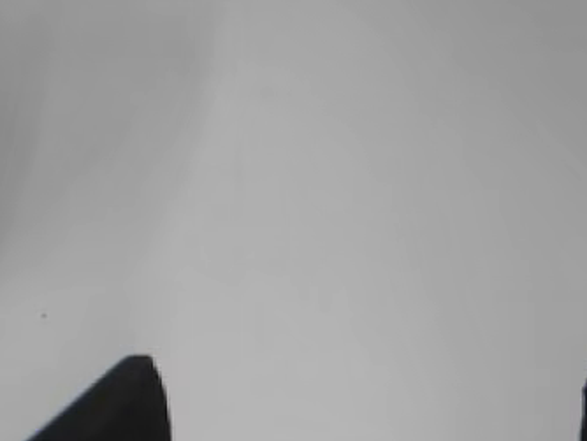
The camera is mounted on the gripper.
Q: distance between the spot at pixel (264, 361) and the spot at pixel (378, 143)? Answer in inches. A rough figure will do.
5in.

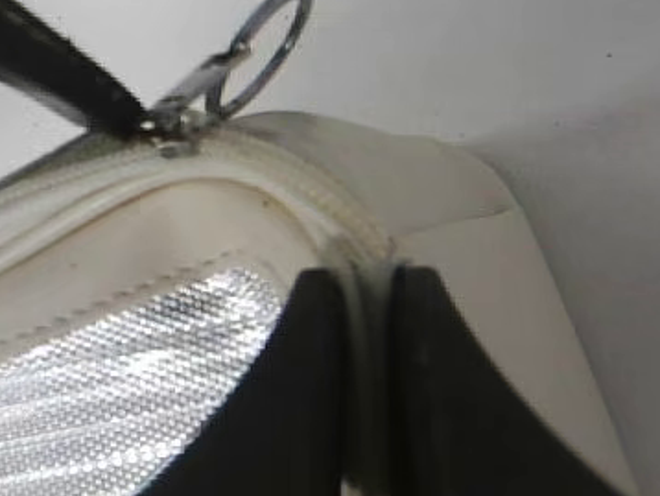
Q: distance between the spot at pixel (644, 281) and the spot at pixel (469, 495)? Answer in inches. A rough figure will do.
7in.

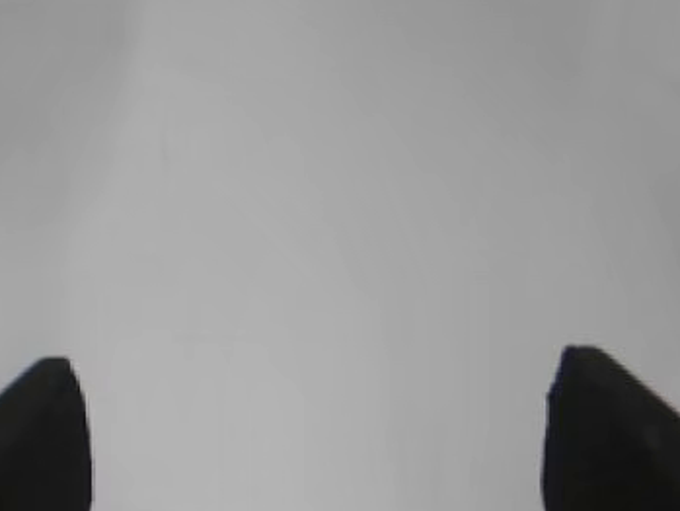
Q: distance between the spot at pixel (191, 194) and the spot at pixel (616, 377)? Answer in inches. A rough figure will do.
13in.

